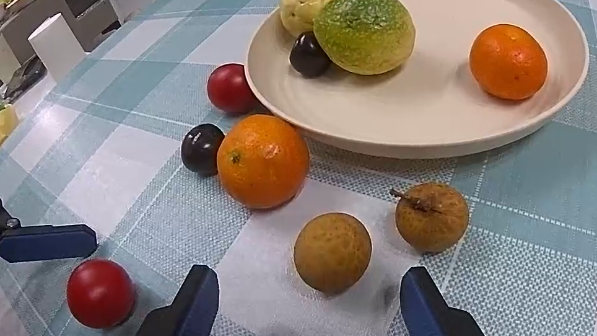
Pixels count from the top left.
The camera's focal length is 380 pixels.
I want to know how far the longan at pixel (331,252) is from the camera.
=> 0.123 metres
For my lab report, what is the width of the longan at pixel (331,252)?
=> 0.026 metres
What's the z-distance of the tomato at pixel (101,291) from the camera?
=> 0.135 metres
What's the 3D distance the longan at pixel (331,252) to the tomato at pixel (101,291)?
=> 0.096 metres
